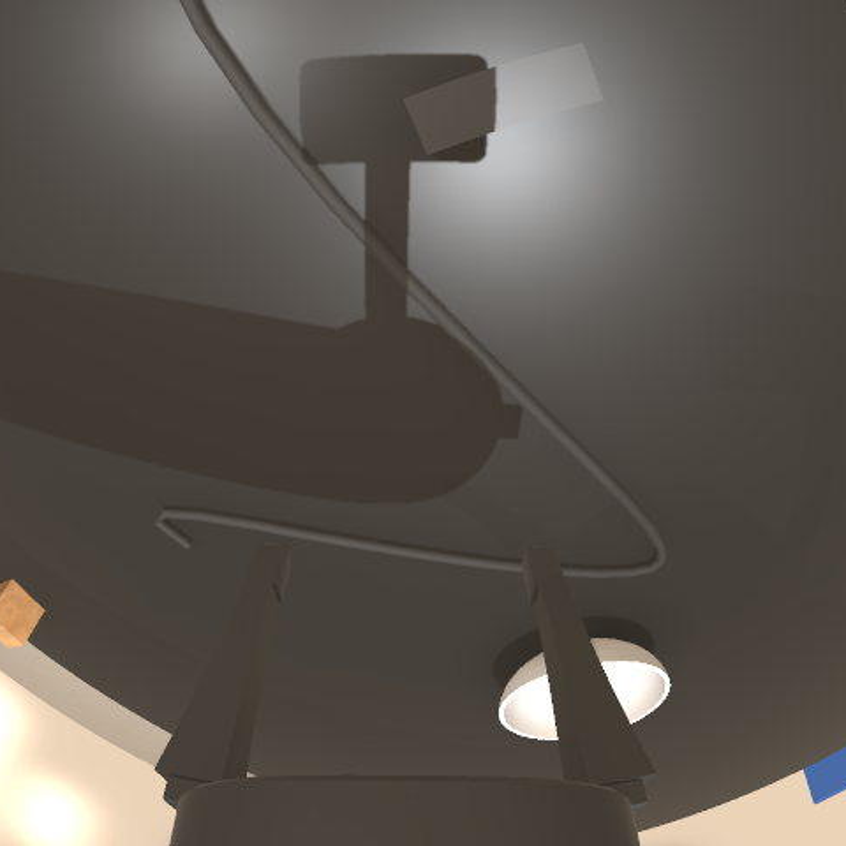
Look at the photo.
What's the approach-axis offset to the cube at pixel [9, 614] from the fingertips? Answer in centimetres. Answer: 7.8cm
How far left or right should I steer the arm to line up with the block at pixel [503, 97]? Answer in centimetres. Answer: right by 2.9cm
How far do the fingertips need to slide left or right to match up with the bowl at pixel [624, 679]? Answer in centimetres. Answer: right by 14.3cm
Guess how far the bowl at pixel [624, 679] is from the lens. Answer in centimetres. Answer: 30.0cm
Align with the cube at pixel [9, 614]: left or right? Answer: left
